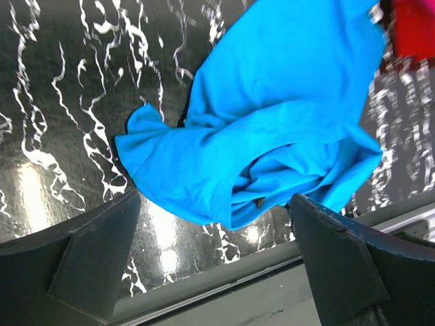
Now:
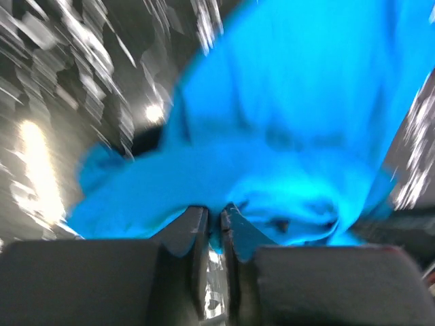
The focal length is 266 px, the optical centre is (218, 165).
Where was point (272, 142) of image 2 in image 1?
[266, 105]
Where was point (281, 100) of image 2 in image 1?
[269, 75]
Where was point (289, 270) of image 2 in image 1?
on the gripper
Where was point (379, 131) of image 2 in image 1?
[349, 102]
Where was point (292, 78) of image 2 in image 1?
[275, 59]
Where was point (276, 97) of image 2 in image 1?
[265, 72]
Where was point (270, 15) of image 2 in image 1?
[254, 14]
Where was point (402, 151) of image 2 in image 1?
[370, 121]
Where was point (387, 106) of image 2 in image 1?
[352, 83]
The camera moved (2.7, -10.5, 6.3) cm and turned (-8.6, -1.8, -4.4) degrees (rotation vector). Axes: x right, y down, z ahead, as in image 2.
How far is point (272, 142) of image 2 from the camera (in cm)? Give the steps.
Match in image 1: (266, 105)
Lens distortion: small
Without the rotation = (266, 105) rotated by (8.6, 1.8, 4.4) degrees = (283, 65)
Disparity in y = 65 - 142 = -77 px
Pixels from centre = 65 - 165 = -100 px
Depth = (focal length * move down - pixels from centre * move ahead) / disparity = (266 * (-10.5) - (-100) * 6.3) / (-77) = (-2793 - (-630)) / (-77) = -2163 / (-77) = 28.1 cm
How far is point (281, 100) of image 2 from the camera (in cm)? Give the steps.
Match in image 1: (269, 75)
Lens distortion: small
Without the rotation = (269, 75) rotated by (8.6, 1.8, 4.4) degrees = (290, 32)
Disparity in y = 32 - 100 = -68 px
Pixels from centre = 32 - 165 = -133 px
Depth = (focal length * move down - pixels from centre * move ahead) / disparity = (266 * (-10.5) - (-133) * 6.3) / (-68) = (-2793 - (-837.9)) / (-68) = -1955.1 / (-68) = 28.8 cm
